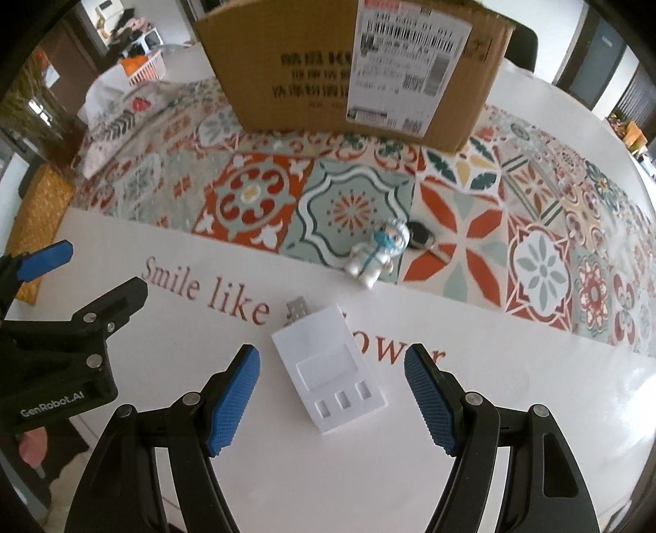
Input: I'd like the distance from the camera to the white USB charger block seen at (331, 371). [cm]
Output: 14.9 cm.
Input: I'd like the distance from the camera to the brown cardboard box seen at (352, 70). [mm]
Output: 143 mm.
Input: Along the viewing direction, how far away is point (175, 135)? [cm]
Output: 25.5 cm.
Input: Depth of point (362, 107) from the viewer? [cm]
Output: 18.1 cm.
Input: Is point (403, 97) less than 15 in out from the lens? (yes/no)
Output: Yes.
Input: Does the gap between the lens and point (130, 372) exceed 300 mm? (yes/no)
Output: No.
